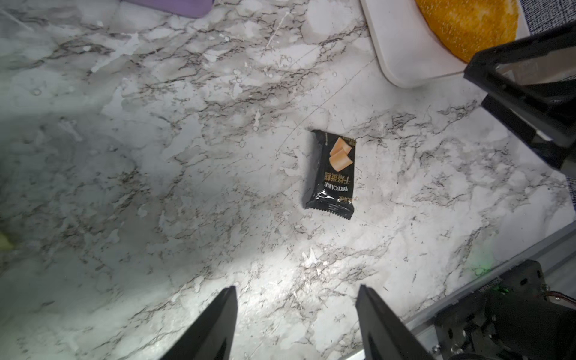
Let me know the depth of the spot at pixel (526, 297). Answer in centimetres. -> I'd say 22.8 centimetres.
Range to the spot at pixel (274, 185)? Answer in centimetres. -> Depth: 19.5 centimetres.
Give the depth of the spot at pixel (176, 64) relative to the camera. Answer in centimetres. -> About 17.8 centimetres.
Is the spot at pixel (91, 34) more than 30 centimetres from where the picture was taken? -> no
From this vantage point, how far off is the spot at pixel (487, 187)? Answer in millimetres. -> It's roughly 279 millimetres from the lens.
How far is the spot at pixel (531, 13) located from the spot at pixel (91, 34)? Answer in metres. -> Approximately 0.668 metres.
